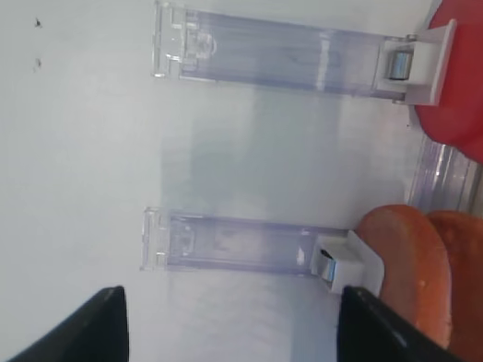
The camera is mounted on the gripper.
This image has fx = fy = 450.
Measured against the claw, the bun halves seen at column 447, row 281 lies right.
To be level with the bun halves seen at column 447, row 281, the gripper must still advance 7 centimetres.
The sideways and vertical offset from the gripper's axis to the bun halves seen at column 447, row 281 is 9 centimetres right and 4 centimetres down.
